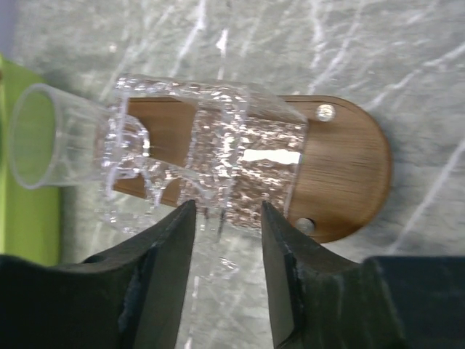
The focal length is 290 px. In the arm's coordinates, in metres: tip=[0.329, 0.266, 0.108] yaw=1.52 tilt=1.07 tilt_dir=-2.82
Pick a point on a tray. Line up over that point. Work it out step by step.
Tray: at (341, 170)
Going straight down, the gripper lands at: (282, 204)
Error right in the image ~ 0.041 m
Error up in the image ~ 0.023 m
Image right, in the arm's axes = (cos(yaw), sin(yaw)) = (cos(1.52), sin(1.52)) = (0.051, 0.999)
Image up, in the arm's axes = (-sin(yaw), cos(yaw)) = (-0.999, 0.051)
Move = error right * image right + error up * image up = 0.041 * (0.051, 0.999) + 0.023 * (-0.999, 0.051) = (-0.021, 0.042) m
Target = tip + move = (0.329, 0.266) + (-0.021, 0.042) = (0.308, 0.308) m
Length of the move = sqrt((-0.021)**2 + 0.042**2) = 0.047 m
Lined up already (within 0.02 m)? 0.047 >= 0.02, so no
